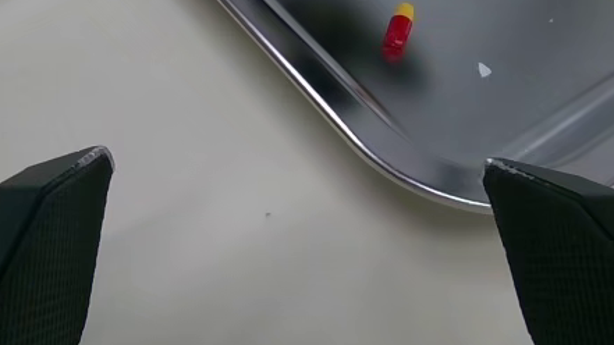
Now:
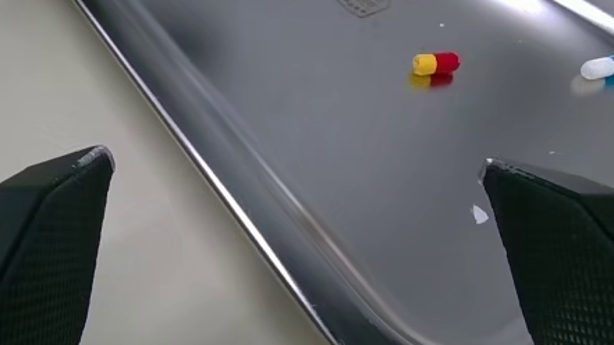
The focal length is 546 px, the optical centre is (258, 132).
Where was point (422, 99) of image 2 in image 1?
out of view
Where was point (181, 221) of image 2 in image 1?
[237, 84]
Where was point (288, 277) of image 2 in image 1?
[329, 107]
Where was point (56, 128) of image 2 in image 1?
[125, 17]
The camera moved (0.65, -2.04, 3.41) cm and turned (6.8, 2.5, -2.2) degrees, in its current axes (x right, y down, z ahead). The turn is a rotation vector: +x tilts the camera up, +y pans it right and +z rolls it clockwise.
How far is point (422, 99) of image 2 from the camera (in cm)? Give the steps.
Match in image 1: out of view, so can't triangulate
Depth by eye ~ 19.6 cm
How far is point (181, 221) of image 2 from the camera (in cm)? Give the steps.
Match in image 1: (237, 84)
Lens distortion: small
With the camera's turn undone = (237, 84) rotated by (-6.8, -2.5, 2.2) degrees = (214, 148)
Disparity in y = 148 - 221 = -73 px
Pixels from centre = 148 - 132 = 16 px
Depth = (focal length * move down - pixels from centre * move ahead) / disparity = (546 * (-2.04) - 16 * 3.41) / (-73) = (-1113.84 - 54.56) / (-73) = -1168.4 / (-73) = 16.0 cm
